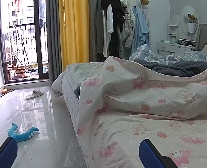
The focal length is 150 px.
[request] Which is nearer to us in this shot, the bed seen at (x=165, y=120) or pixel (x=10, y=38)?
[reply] The bed seen at (x=165, y=120).
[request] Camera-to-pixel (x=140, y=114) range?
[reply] ~48 centimetres.
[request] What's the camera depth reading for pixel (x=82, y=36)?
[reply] ~205 centimetres.
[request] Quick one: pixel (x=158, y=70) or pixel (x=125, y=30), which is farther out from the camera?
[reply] Pixel (x=125, y=30).
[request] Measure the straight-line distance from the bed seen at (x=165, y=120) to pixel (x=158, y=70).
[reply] ~23 centimetres.
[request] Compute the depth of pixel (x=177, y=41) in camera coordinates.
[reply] ~249 centimetres.
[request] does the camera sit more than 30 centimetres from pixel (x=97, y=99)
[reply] Yes.
